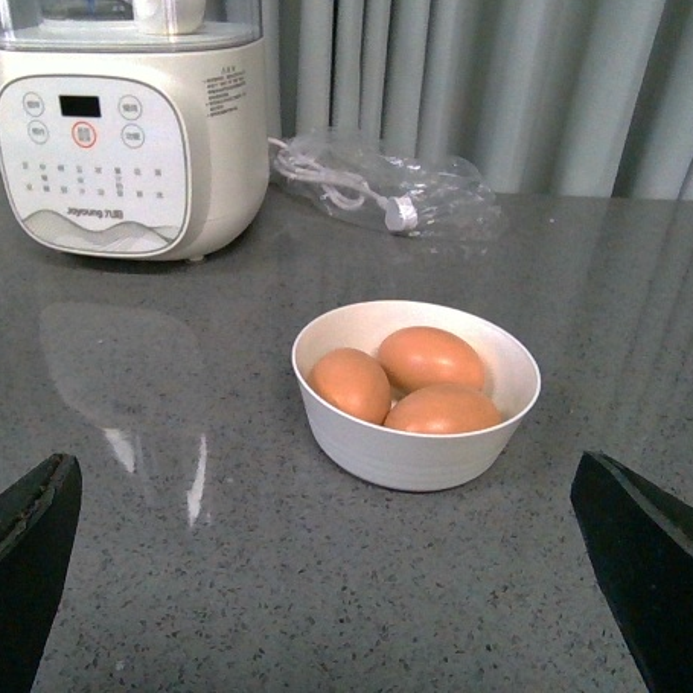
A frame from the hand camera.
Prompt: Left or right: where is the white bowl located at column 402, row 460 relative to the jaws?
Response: right

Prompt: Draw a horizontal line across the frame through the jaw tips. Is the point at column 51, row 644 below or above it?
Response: below

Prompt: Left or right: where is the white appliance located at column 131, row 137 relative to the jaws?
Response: left

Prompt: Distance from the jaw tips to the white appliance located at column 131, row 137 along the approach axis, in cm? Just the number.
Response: 35.6

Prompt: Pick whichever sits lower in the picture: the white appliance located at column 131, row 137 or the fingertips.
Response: the fingertips

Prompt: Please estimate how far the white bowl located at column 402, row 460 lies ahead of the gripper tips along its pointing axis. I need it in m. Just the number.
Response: 0.124

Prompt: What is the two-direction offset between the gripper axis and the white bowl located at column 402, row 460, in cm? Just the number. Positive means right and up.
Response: [5.0, -10.8]

